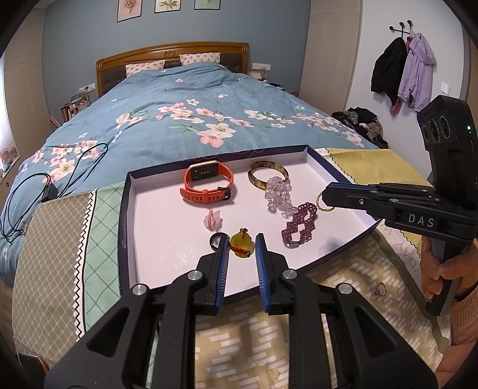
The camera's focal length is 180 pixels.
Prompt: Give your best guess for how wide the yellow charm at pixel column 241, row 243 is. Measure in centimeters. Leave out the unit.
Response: 1.6

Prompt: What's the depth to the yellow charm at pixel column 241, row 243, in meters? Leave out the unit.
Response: 0.125

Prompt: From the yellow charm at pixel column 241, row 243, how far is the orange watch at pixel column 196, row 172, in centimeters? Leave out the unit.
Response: 15.2

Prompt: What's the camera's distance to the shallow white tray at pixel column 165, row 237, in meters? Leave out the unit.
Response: 0.186

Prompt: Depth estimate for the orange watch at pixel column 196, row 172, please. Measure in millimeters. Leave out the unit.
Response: 248

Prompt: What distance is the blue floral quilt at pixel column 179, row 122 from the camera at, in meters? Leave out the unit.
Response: 0.519

